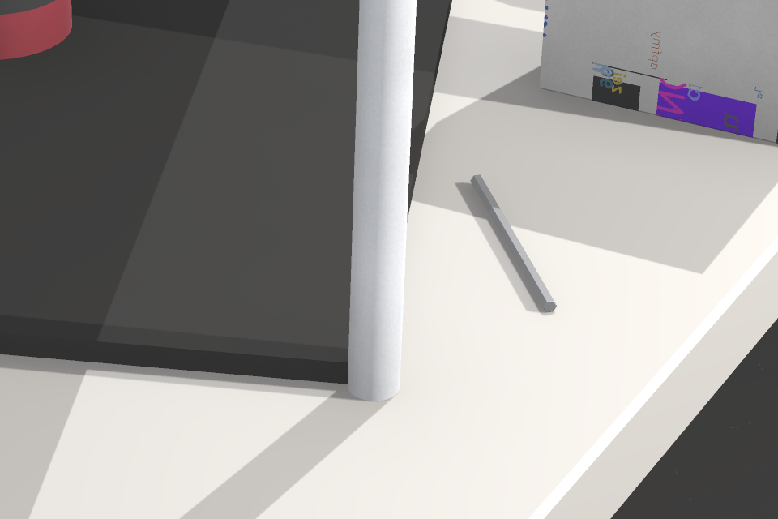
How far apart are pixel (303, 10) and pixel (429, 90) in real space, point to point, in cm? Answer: 6.8cm
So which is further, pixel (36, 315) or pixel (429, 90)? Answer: pixel (429, 90)
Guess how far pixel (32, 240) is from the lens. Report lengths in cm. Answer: 67.7cm
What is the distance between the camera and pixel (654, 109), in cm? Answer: 76.8cm
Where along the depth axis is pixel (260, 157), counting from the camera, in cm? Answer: 72.3cm
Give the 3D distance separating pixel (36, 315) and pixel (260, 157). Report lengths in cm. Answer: 10.4cm
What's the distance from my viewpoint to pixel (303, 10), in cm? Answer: 81.1cm
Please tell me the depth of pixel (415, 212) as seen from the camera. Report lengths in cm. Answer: 71.2cm
